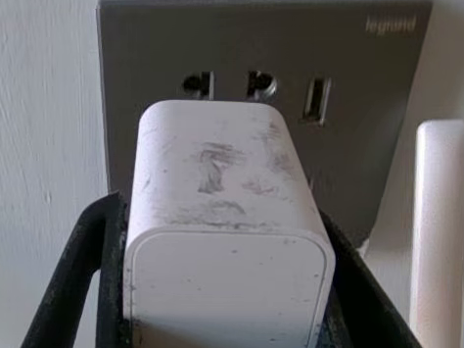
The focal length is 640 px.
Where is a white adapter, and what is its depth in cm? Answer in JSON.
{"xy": [230, 257], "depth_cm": 9.2}
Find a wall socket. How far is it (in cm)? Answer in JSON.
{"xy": [312, 56], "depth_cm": 17.8}
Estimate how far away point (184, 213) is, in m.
0.09
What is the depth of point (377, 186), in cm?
20.8
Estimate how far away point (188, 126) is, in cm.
11.7
